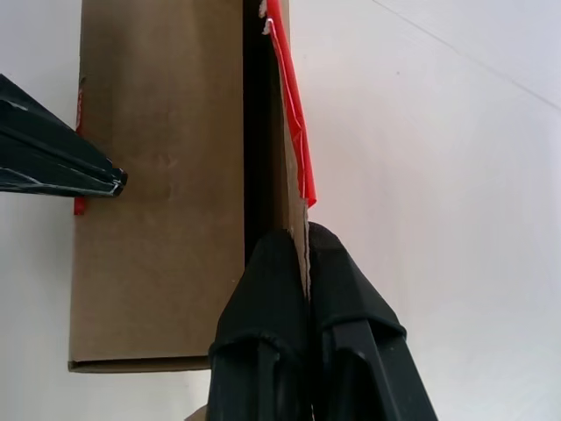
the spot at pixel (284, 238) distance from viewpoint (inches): 3
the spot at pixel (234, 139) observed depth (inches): 4
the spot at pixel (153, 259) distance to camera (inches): 4
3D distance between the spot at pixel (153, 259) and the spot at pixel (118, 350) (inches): 1
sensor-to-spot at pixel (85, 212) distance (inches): 4
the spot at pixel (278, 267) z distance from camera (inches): 3
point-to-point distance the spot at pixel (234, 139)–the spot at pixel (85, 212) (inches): 2
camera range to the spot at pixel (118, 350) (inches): 4
